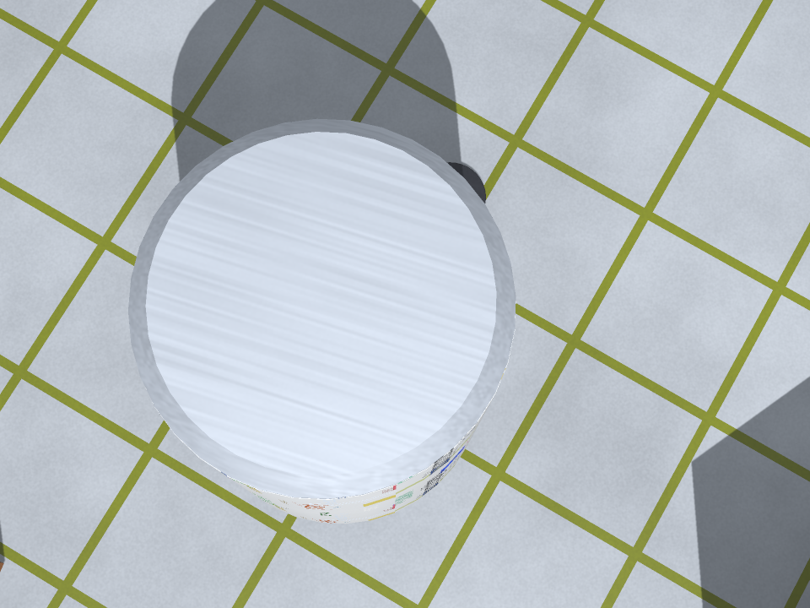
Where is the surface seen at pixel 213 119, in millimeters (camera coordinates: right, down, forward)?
(-53, -51, 382)

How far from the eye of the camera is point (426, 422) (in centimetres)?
25.5

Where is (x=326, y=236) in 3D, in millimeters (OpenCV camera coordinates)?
(-15, -13, 262)

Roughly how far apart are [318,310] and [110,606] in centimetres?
13.7

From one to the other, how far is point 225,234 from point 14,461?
0.437 feet

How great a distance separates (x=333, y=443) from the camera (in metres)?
0.254

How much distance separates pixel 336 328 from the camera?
259 mm

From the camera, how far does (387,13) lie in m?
0.389

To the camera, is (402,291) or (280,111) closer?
(402,291)

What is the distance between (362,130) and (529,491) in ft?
0.433

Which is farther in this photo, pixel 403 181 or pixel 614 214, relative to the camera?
pixel 614 214

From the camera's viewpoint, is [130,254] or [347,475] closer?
[347,475]

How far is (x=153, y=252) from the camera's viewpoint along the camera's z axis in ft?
0.858

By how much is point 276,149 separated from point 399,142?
24mm

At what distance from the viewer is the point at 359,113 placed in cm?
38.3

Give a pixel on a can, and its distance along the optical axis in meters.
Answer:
(324, 317), 0.259 meters

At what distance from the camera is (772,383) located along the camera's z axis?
0.369 meters

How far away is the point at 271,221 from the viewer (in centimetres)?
26.3
